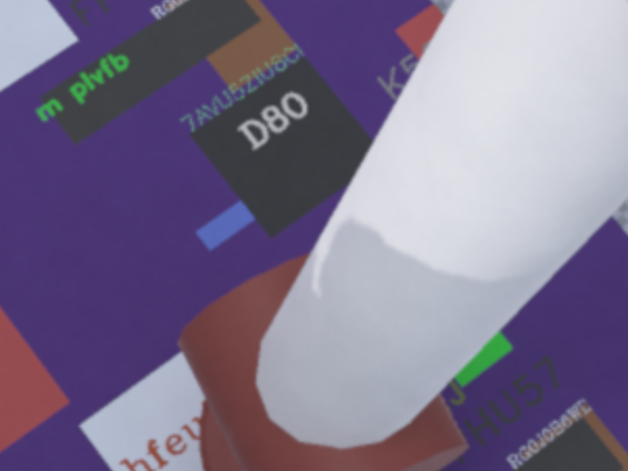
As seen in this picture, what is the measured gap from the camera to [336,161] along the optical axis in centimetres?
90.8

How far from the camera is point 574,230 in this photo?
0.46 m

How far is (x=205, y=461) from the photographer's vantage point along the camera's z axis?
823 millimetres

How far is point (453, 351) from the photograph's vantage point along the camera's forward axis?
1.823 feet

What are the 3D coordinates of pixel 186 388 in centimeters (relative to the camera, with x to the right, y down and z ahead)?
(-7.1, 8.6, 86.8)

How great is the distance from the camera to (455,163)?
438 millimetres

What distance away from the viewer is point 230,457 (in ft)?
2.69

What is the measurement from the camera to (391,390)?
0.59 m

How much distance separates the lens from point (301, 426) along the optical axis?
66.3 cm

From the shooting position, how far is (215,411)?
718 millimetres

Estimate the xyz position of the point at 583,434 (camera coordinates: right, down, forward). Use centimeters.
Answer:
(15.3, 11.3, 86.1)
